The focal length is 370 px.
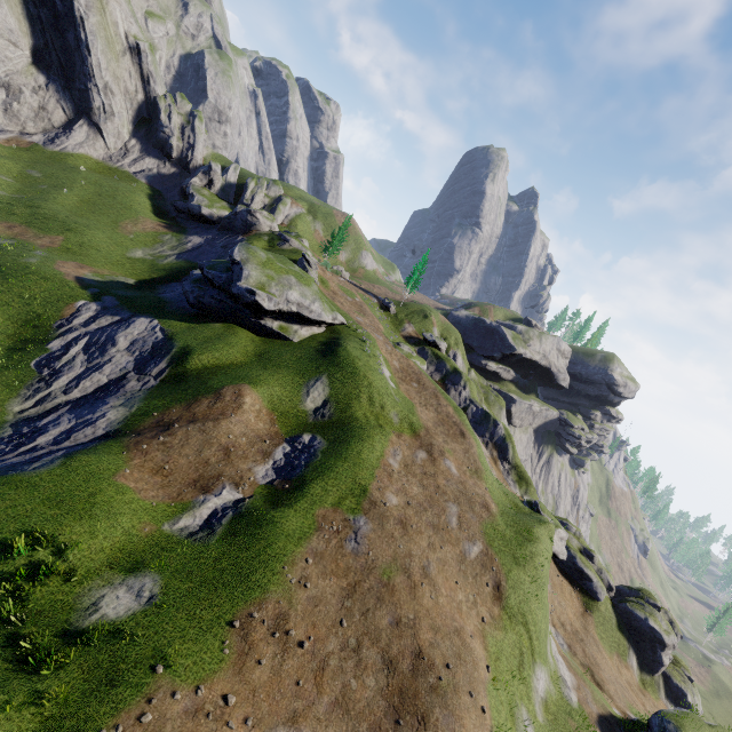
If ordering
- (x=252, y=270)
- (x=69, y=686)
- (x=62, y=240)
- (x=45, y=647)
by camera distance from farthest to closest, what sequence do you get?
(x=62, y=240) → (x=252, y=270) → (x=45, y=647) → (x=69, y=686)

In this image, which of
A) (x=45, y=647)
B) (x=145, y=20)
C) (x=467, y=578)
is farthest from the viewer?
(x=145, y=20)

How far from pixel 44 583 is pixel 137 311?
26048 mm

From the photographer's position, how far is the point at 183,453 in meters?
22.2

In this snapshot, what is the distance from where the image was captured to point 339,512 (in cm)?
2116

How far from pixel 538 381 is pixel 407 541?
214 ft

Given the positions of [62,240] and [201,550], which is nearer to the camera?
[201,550]

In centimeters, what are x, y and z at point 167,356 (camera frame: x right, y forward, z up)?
(-1626, 2998, 80)

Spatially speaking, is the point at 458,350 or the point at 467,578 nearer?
the point at 467,578

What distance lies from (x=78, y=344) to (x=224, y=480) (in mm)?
19880

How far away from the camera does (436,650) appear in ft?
53.2

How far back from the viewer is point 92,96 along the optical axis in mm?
58500

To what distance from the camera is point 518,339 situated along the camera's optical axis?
6769 cm

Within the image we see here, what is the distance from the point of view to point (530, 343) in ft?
226

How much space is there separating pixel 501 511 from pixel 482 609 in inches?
353

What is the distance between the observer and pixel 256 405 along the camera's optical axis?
27.7 metres

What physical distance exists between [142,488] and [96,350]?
1729 cm

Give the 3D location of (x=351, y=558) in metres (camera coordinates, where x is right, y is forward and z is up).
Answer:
(-0.74, 18.83, -9.91)

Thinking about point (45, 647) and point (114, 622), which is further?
point (114, 622)

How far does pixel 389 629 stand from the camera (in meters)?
16.4

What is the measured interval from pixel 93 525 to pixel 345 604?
11.7 meters

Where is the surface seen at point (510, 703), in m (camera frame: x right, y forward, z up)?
(6.84, 17.31, -15.99)

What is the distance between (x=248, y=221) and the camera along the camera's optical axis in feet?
178
